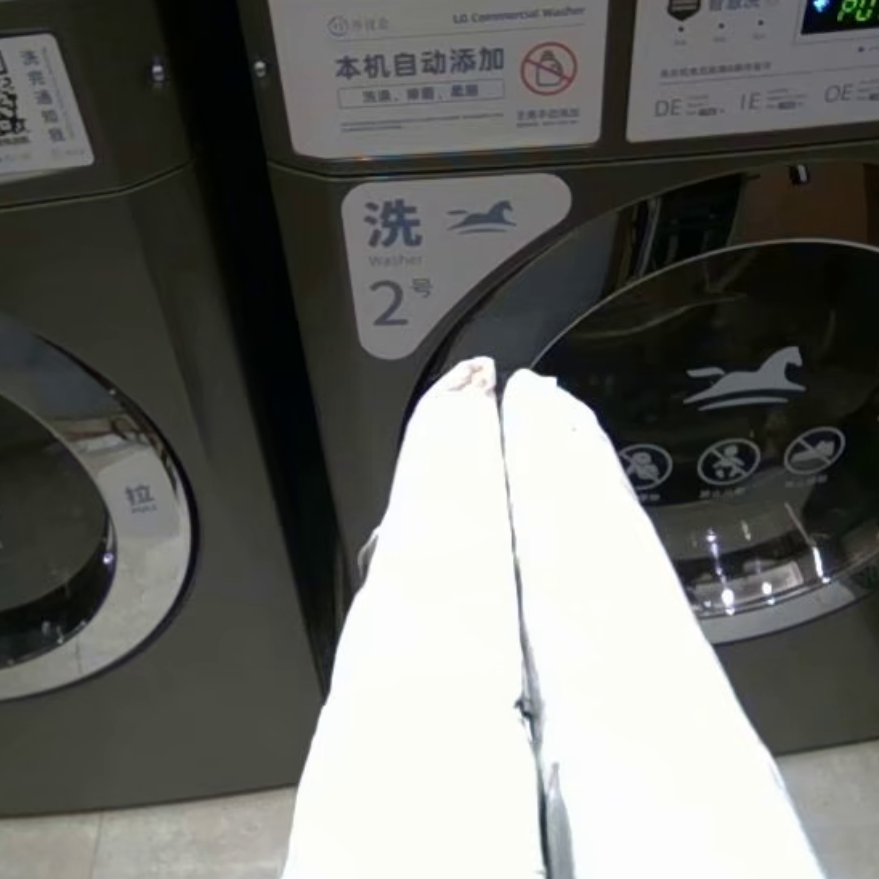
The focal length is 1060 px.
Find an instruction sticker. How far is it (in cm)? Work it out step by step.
Location: (425, 66)
Opposite edges: (280, 76), (604, 59)
Size in the image = √((604 − 280)² + (76 − 59)²) = 324 px
Actual size ≈ 19.5 cm
Distance from the camera = focal length × actual size / size in the image = 1060 × 19.5 / 324 = 63.8 cm
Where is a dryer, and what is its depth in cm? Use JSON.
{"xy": [775, 167], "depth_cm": 68.9}
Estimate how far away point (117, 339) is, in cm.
79.1
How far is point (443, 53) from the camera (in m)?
0.624
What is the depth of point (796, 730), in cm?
127.3
